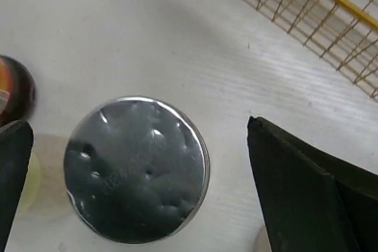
Tell me how wide the silver-topped shaker at column 135, row 170 is. A rough figure will do. Say it as you would aloud.
Answer:
Sixty-three millimetres
